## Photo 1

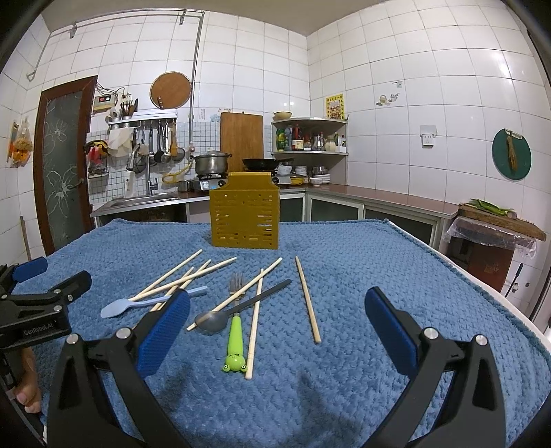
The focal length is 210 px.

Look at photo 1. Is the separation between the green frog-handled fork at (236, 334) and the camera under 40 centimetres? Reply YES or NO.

YES

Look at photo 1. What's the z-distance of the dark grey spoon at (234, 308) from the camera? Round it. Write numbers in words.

twenty-five centimetres

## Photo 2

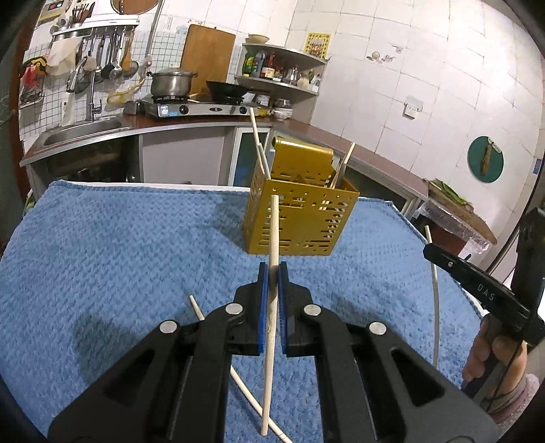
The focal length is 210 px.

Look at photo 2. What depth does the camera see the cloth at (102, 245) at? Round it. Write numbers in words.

twenty-four centimetres

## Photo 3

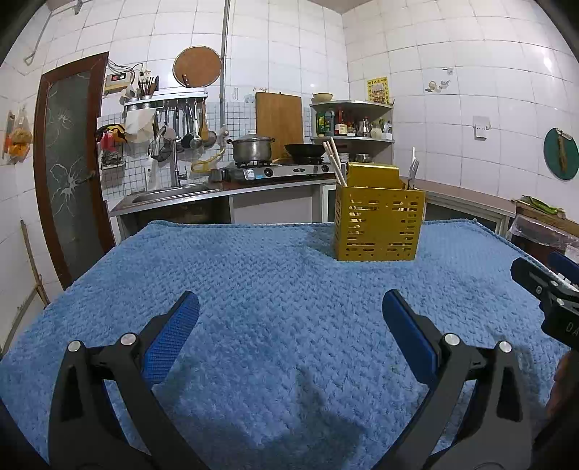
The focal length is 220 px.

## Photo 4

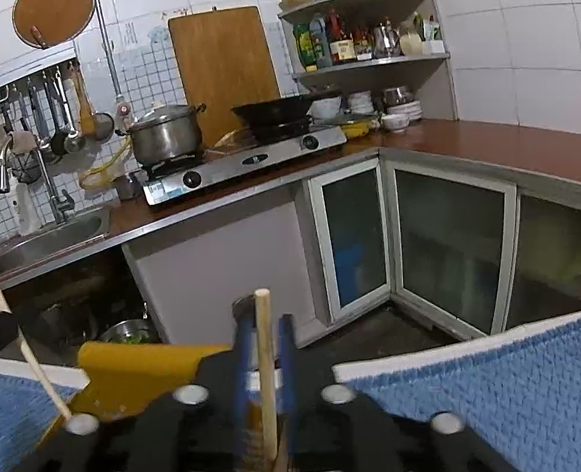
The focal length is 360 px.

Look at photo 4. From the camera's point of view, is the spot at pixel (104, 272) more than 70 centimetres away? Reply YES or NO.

YES

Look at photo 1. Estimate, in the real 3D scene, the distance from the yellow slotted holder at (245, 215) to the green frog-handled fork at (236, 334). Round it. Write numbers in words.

twenty-eight centimetres

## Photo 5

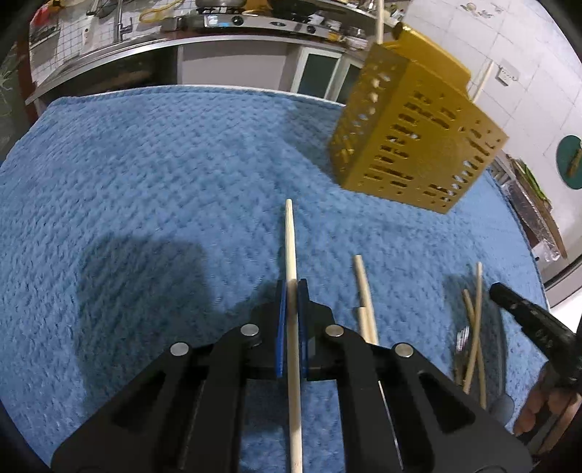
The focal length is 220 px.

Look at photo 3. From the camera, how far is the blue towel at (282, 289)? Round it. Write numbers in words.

thirty-one centimetres

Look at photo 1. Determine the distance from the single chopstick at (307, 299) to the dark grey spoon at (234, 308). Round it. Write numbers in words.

ten centimetres

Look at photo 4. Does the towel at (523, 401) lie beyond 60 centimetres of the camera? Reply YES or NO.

NO

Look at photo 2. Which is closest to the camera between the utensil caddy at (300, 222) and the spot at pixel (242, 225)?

the utensil caddy at (300, 222)

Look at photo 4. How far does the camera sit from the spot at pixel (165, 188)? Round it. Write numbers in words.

ninety-nine centimetres

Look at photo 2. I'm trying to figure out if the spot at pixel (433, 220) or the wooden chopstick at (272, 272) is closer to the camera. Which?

the wooden chopstick at (272, 272)

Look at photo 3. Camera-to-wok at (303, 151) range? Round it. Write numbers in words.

one hundred forty-eight centimetres

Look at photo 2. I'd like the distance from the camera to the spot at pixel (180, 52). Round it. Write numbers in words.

one hundred five centimetres

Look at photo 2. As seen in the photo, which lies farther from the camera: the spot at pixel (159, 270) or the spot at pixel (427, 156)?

the spot at pixel (427, 156)

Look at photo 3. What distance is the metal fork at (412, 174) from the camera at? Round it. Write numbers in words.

thirty-nine centimetres

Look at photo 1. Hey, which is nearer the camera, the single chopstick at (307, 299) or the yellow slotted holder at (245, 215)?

the single chopstick

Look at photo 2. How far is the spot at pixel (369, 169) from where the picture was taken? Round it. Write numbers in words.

one hundred five centimetres

